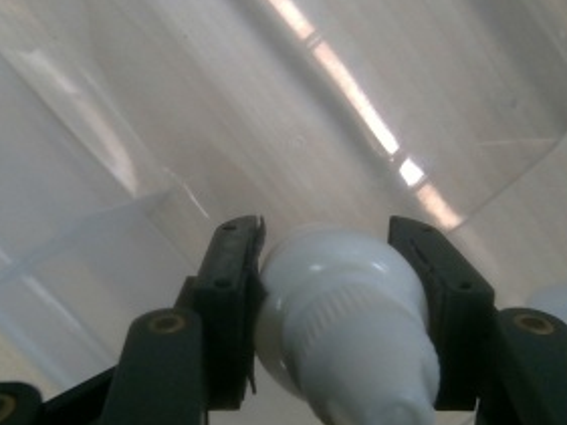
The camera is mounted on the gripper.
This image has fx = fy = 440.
Going by depth from the camera, is the spot at (130, 319) the nearer one relative to the small white bottle seen at (350, 347)? Answer yes or no. Answer: No
From the camera, how far is the spot at (267, 182) (cm)? Answer: 18.9 centimeters
the depth at the spot at (35, 258) (cm)? Answer: 19.0 centimeters
what's the real distance the small white bottle seen at (350, 347) to the spot at (509, 23)
Use cm. Answer: 17.5 centimeters
How far is the spot at (503, 248) from where the picture was taken (cm)? Answer: 19.8 centimeters
From where this photo was taken, how far away is the spot at (450, 29) (cm)? Answer: 18.2 centimeters
